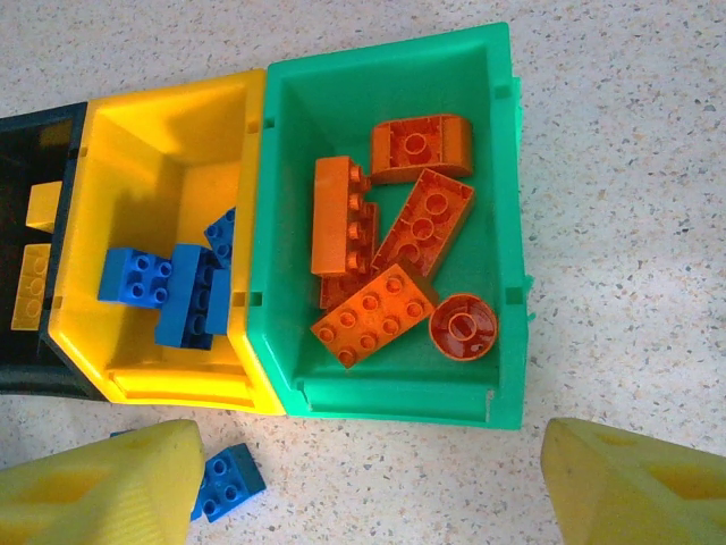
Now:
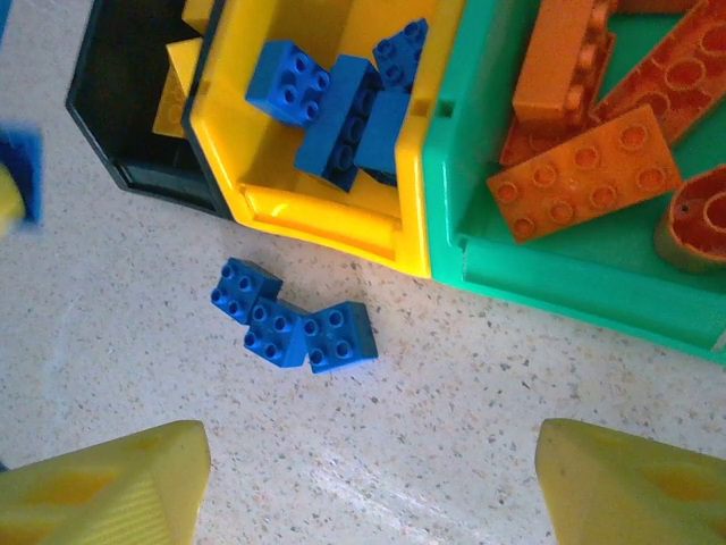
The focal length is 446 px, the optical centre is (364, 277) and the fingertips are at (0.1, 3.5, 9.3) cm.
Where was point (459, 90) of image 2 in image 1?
[263, 281]
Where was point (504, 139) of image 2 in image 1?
[318, 290]
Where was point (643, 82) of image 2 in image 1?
[399, 237]
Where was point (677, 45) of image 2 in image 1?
[413, 209]
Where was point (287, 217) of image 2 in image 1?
[157, 389]
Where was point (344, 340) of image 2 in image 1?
[231, 485]
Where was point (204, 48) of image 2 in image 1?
[53, 267]
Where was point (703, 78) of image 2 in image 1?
[434, 229]
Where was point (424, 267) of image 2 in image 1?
[279, 407]
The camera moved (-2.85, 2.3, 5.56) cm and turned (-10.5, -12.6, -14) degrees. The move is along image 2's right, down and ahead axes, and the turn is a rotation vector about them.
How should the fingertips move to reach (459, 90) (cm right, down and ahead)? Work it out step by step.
Match in image 1: (263, 281)
Lens distortion: small
Corrected for the turn = (263, 281) rotated by (10.5, 12.6, 14) degrees = (373, 187)
Disparity in y = 187 - 90 = 97 px
Pixels from centre = 187 - 277 = -90 px
Depth = (focal length · move down - pixels from centre · move ahead) / disparity = (446 · 2.3 - (-90) · 5.56) / 97 = (1025.8 - (-500.4)) / 97 = 1526.2 / 97 = 15.7 cm
Right of the camera = (x - centre x) · depth / focal length = (459 - 364) · 15.7 / 446 = 3.3 cm
Down from the camera = (y - centre y) · depth / focal length = (90 - 277) · 15.7 / 446 = -6.6 cm
Offset = (right, down, depth) - fingertips = (3.3, -6.6, 15.7) - (0.1, 3.5, 9.3) = (3.2, -10.1, 6.4) cm
Between the fingers? no
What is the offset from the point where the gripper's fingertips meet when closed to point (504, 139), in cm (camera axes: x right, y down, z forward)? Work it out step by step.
Match in image 1: (318, 290)
Lens distortion: small
Corrected for the turn = (318, 290) rotated by (10.5, 12.6, 14) degrees = (424, 209)
Disparity in x = 424 - 504 = -80 px
Pixels from centre = 424 - 364 = 60 px
Depth = (focal length · move right - pixels from centre · move ahead) / disparity = (446 · (-2.85) - 60 · 5.56) / (-80) = (-1271.1 - 333.6) / (-80) = -1604.7 / (-80) = 20.1 cm
Right of the camera = (x - centre x) · depth / focal length = (504 - 364) · 20.1 / 446 = 6.3 cm
Down from the camera = (y - centre y) · depth / focal length = (139 - 277) · 20.1 / 446 = -6.2 cm
Offset = (right, down, depth) - fingertips = (6.3, -6.2, 20.1) - (0.1, 3.5, 9.3) = (6.2, -9.7, 10.8) cm
Between the fingers? no
